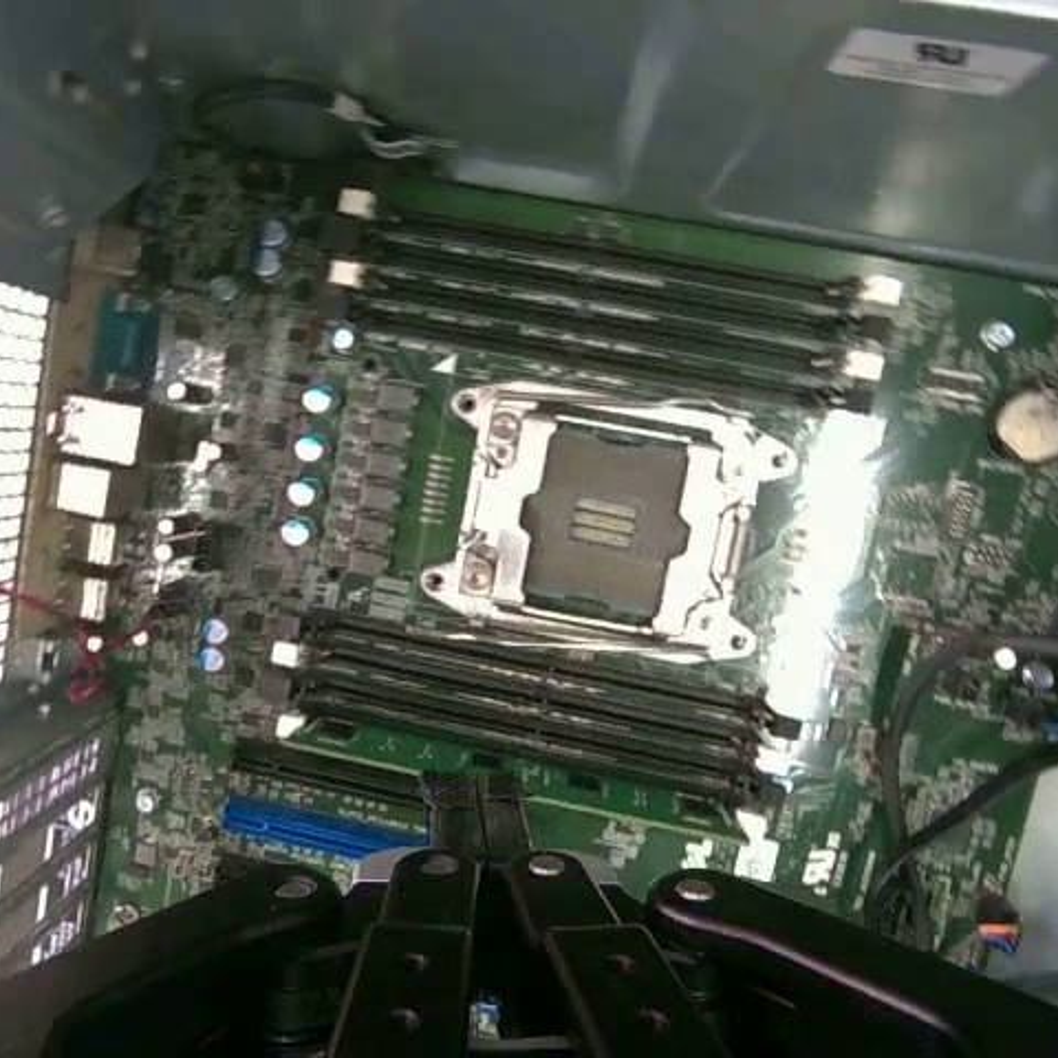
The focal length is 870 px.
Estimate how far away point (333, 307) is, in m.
0.250
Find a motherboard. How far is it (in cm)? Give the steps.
Location: (596, 505)
Endpoints: (71, 527), (951, 631)
Size in pixels = √((951 − 71)² + (631 − 527)²) = 886 px
True size ≈ 26.9 cm
Depth = focal length × true size ÷ size in pixels = 870 × 26.9 ÷ 886 = 26.4 cm
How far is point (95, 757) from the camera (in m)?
0.279
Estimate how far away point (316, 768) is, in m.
0.277
